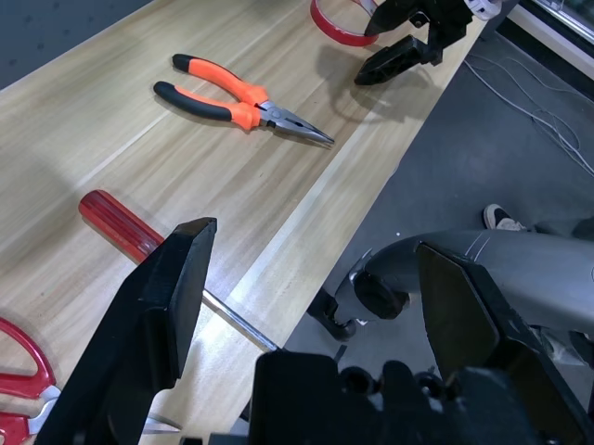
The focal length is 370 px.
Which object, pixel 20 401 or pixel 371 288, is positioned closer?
pixel 20 401

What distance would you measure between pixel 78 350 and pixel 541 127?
164.2 centimetres

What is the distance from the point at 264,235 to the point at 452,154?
1119 millimetres

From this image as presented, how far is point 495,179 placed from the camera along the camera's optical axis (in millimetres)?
1211

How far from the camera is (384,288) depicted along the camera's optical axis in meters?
0.591

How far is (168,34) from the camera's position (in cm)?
36.2

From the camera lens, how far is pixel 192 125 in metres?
0.322

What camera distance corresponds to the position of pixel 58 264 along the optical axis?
0.253m

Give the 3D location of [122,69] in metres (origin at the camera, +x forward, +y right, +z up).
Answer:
(0.334, -0.155, 0.147)

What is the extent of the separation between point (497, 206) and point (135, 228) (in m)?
1.172

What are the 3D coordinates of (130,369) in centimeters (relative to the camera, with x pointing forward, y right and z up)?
(7.3, -3.2, -2.8)

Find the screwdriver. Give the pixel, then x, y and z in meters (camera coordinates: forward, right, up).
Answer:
(121, 226), at (0.262, -0.123, 0.001)

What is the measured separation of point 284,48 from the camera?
1.261 ft

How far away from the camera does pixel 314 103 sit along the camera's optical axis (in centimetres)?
35.9

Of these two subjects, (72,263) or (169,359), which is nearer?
(169,359)

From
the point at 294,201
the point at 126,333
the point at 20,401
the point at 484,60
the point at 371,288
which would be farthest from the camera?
the point at 484,60

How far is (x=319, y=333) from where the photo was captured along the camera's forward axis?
865 mm

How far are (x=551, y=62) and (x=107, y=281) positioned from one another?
1.941m
